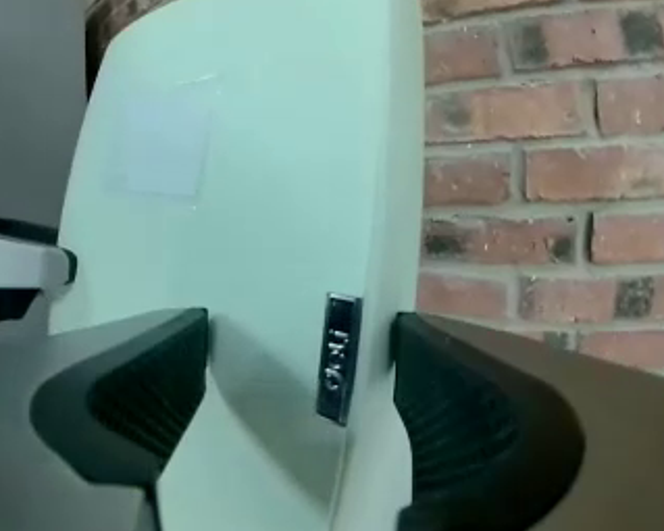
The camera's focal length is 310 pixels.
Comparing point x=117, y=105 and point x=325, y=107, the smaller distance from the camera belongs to point x=325, y=107.
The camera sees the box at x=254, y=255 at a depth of 10 cm.
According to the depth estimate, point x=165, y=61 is 10 cm from the camera.
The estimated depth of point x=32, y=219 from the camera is 40 cm.
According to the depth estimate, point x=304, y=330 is 9 cm from the camera.
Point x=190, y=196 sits 10 cm from the camera.
